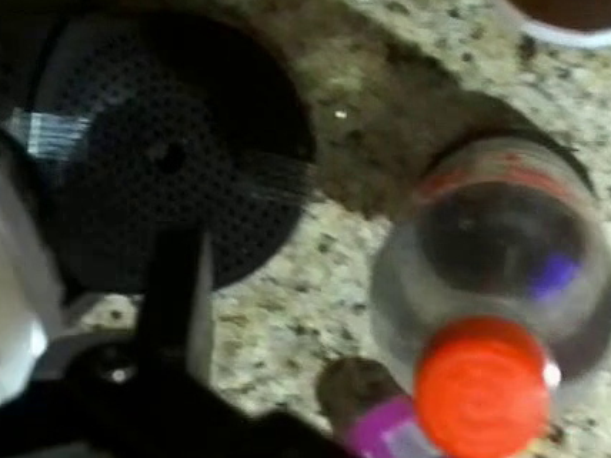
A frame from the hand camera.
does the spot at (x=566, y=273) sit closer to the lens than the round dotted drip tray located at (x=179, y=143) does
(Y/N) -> Y
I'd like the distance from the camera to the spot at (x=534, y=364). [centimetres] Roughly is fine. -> 23 cm
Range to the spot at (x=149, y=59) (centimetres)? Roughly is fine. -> 44 cm
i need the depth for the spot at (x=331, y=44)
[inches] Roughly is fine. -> 18 in
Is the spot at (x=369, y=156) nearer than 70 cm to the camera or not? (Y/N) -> Y
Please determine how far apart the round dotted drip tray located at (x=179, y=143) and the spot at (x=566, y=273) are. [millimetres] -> 211 mm
